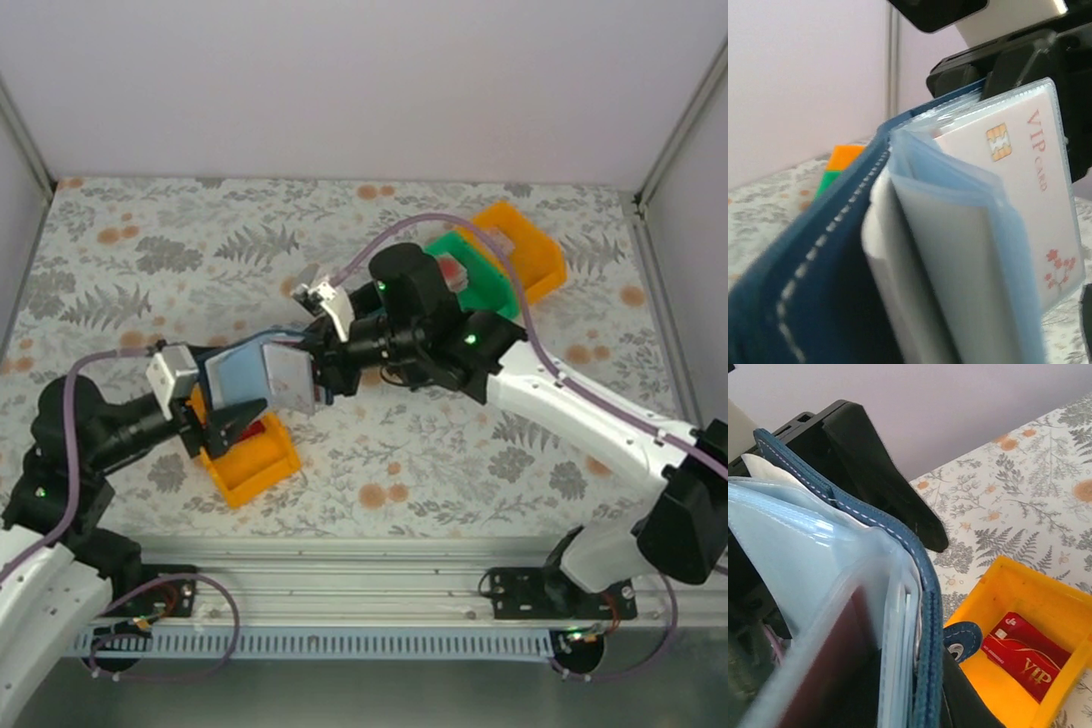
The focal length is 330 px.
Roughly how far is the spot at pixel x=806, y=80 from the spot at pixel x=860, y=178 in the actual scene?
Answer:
28.9 inches
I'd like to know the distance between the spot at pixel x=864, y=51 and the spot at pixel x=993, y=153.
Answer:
32.5 inches
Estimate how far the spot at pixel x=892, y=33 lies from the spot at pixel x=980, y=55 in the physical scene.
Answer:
32.4 inches
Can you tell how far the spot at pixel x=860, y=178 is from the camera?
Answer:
2.7 inches
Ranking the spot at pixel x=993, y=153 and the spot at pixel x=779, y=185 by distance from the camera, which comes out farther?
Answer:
the spot at pixel x=779, y=185
